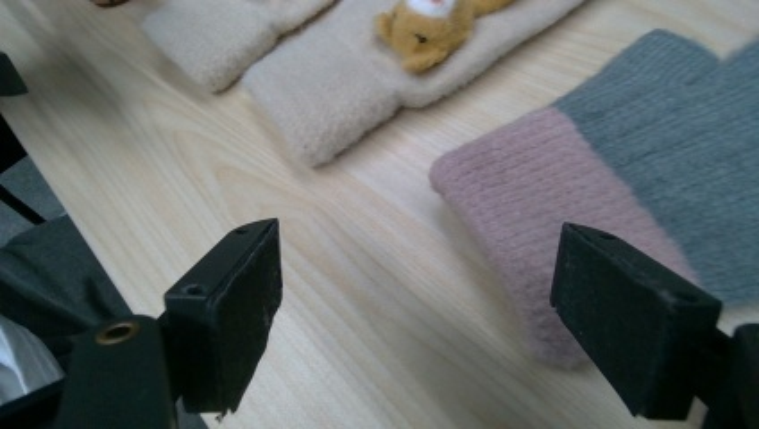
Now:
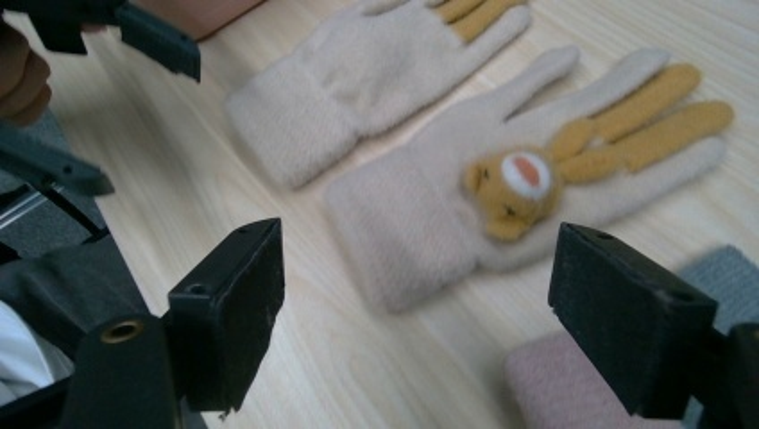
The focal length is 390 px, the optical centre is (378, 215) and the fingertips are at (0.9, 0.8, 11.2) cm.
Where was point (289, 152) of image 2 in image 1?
[205, 51]
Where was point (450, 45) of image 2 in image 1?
out of view
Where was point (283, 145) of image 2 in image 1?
[199, 45]
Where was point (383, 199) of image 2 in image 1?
[298, 65]
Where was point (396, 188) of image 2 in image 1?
[311, 54]
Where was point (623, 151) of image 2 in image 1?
out of view
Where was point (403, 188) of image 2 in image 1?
[318, 53]
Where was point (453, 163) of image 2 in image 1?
[365, 21]
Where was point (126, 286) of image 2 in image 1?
[82, 246]
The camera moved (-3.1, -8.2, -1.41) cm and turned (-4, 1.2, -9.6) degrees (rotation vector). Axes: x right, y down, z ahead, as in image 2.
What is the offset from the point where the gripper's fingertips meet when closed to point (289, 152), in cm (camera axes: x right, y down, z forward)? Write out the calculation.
Same point in image 1: (205, 51)
Lens distortion: small
With the camera's turn undone = (205, 51) rotated by (4, -1.2, 9.6) degrees = (222, -13)
Disparity in y = -13 - 152 = -165 px
Pixels from centre = -13 - 215 = -228 px
Depth = (focal length * move down - pixels from centre * move ahead) / disparity = (390 * (-8.2) - (-228) * (-1.41)) / (-165) = (-3198 - 321.48) / (-165) = -3519.48 / (-165) = 21.3 cm
Right of the camera = (x - centre x) * depth / focal length = (289 - 378) * 21.3 / 390 = -4.9 cm
Down from the camera = (y - centre y) * depth / focal length = (152 - 215) * 21.3 / 390 = -3.4 cm
Offset = (right, down, depth) - fingertips = (-4.9, -3.4, 21.3) - (0.9, 0.8, 11.2) = (-5.8, -4.2, 10.1) cm
Is that point where the fingertips would close? no
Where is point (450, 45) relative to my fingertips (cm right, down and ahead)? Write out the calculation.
Same point in image 1: out of view, so can't triangulate
Depth by eye: about 23.4 cm
Right of the camera = (x - centre x) * depth / focal length = (450 - 378) * 23.4 / 390 = 4.3 cm
Down from the camera = (y - centre y) * depth / focal length = (45 - 215) * 23.4 / 390 = -10.2 cm
Offset = (right, down, depth) - fingertips = (4.3, -10.2, 23.4) - (0.9, 0.8, 11.2) = (3.4, -11.0, 12.2) cm
Is that point where the fingertips would close? no
